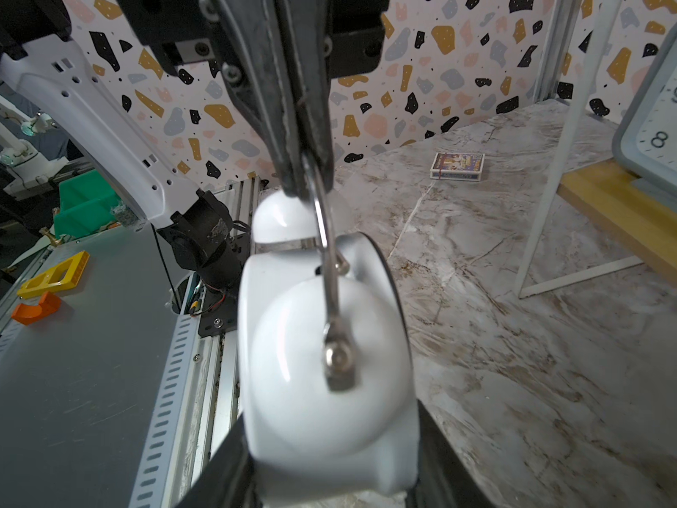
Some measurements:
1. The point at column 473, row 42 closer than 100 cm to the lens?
Yep
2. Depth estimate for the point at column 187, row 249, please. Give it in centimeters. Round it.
About 39 cm
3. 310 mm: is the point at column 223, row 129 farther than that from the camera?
Yep
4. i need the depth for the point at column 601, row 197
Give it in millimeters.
About 227 mm
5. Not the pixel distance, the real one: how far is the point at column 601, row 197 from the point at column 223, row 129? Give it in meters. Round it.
About 0.66 m
